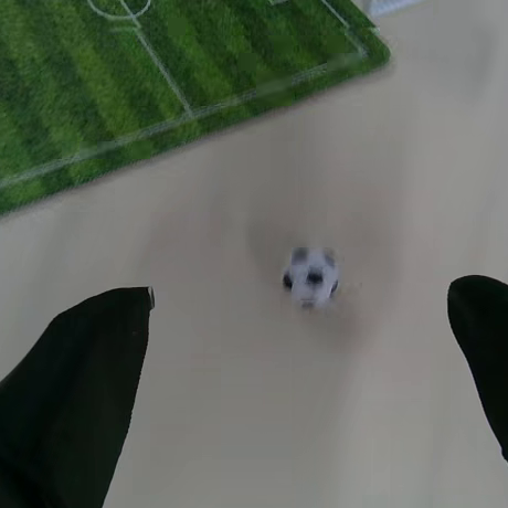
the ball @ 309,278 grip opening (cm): 2
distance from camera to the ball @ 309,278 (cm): 16
